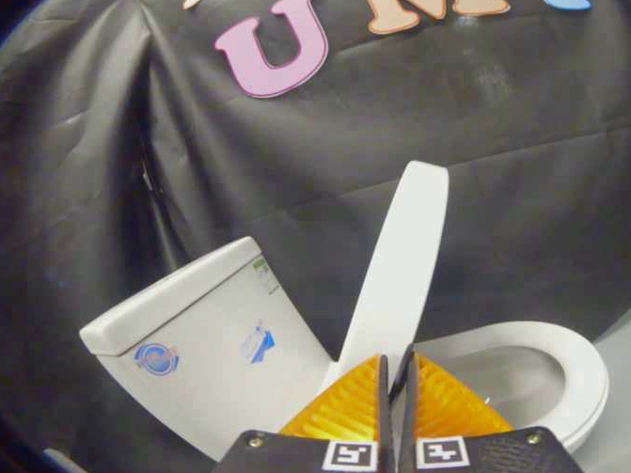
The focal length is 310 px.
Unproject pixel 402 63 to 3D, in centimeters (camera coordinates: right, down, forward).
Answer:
(16.8, -45.8, 58.3)

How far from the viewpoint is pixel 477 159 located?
1.933ft

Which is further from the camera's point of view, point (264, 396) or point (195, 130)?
point (195, 130)

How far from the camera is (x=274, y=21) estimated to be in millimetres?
639

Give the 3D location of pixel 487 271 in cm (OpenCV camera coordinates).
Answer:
(40.7, 9.8, 65.1)

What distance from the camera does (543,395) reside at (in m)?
0.285

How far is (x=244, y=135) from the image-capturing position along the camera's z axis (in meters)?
0.784

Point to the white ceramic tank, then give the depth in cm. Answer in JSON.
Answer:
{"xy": [201, 341], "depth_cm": 34.8}

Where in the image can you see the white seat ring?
(573, 370)

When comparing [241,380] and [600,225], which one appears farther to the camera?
[600,225]

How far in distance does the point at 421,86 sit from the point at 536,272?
582 mm

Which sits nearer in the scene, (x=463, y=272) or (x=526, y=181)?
(x=526, y=181)

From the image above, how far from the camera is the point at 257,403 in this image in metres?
0.363

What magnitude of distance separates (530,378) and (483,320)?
15.42 inches

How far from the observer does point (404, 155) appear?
64.9cm

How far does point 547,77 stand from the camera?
0.458m

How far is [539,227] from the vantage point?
0.570 m

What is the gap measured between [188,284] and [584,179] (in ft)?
2.641

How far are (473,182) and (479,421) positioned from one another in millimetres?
645
